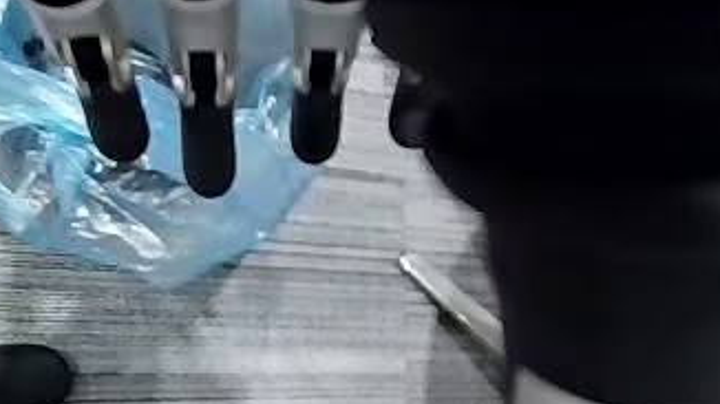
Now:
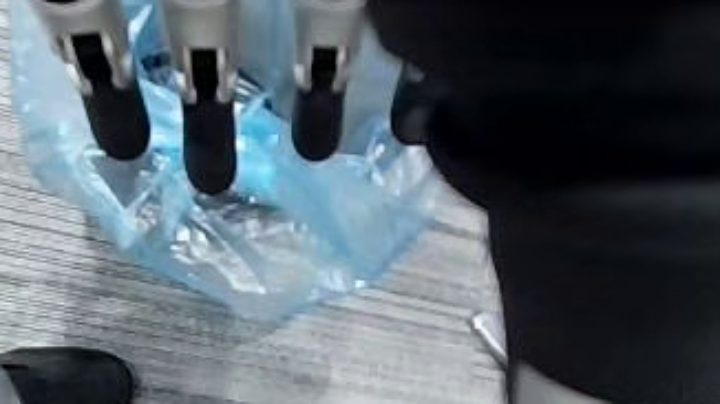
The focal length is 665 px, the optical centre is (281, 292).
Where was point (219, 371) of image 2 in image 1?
[157, 347]
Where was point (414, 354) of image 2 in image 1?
[347, 300]
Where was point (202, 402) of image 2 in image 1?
[144, 380]
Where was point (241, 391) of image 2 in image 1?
[182, 363]
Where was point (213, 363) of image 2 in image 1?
[149, 340]
